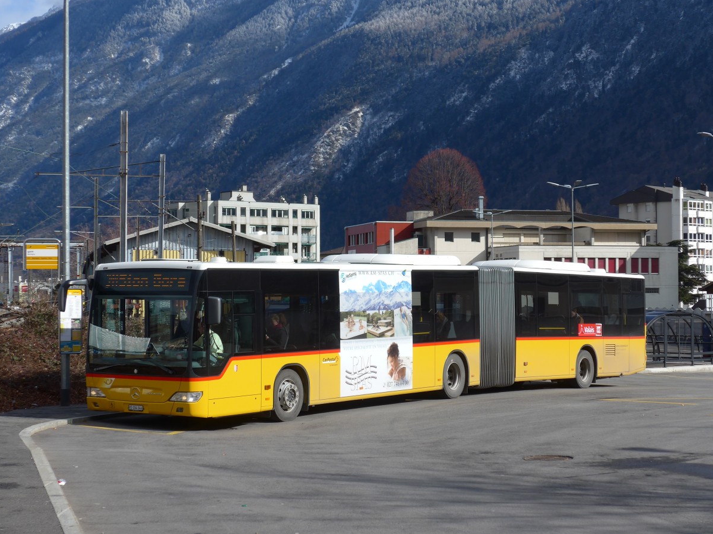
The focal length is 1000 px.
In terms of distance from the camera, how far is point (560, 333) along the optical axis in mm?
24266

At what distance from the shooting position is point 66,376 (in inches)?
729

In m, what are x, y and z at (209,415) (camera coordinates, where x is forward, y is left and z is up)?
(15.58, 2.30, -2.33)

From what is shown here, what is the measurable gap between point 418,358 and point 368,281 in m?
2.13

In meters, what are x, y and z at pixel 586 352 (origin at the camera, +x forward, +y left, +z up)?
(25.25, -5.82, -2.16)

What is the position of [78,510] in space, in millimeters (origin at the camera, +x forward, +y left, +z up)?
(9251, 2581, -2263)

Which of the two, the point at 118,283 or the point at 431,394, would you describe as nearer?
the point at 118,283

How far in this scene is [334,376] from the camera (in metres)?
18.2

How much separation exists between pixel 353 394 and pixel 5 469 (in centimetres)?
859

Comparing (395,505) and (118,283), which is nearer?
(395,505)

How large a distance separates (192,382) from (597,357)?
13.3 m

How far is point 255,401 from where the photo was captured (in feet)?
53.9

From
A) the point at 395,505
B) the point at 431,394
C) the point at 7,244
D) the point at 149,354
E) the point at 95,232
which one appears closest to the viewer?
the point at 395,505

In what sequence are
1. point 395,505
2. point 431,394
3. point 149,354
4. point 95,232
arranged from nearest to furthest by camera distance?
point 395,505 → point 149,354 → point 431,394 → point 95,232

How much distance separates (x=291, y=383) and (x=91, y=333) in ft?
11.4

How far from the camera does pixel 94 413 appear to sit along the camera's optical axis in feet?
57.4

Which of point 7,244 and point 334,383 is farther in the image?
point 7,244

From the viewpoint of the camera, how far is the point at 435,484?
35.9 feet

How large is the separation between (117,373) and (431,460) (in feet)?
19.3

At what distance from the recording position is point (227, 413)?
1590 centimetres

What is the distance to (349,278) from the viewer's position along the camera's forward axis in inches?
747

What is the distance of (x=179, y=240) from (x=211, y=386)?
57.5 m

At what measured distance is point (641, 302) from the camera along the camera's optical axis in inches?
1073
